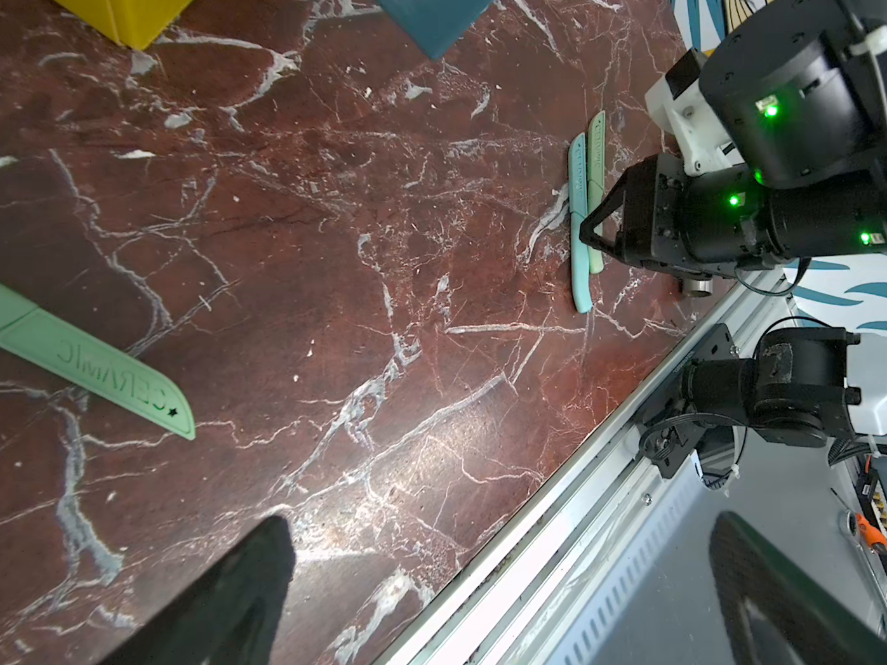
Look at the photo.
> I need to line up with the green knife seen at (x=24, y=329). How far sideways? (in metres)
My estimate is 0.208 metres left.
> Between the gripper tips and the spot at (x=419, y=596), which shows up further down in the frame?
In the frame, the spot at (x=419, y=596) appears further down.
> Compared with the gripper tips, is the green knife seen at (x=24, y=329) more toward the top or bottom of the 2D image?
The green knife seen at (x=24, y=329) is nearer the top of the 2D image than the gripper tips.
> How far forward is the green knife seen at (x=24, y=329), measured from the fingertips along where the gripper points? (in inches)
Still 3.8 inches.
